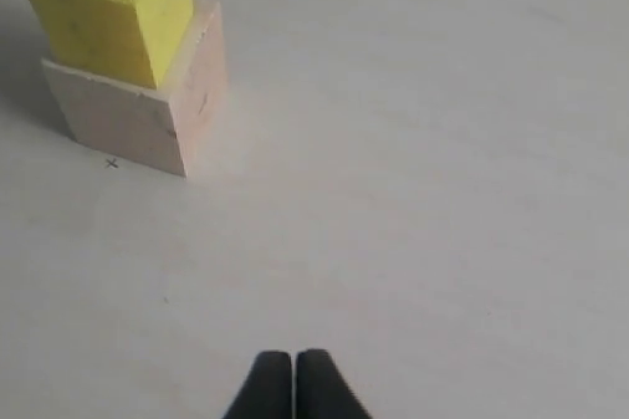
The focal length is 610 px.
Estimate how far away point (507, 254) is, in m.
0.395
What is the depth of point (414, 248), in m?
0.396
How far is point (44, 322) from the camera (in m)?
0.367
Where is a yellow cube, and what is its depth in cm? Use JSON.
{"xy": [121, 37], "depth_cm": 31.7}
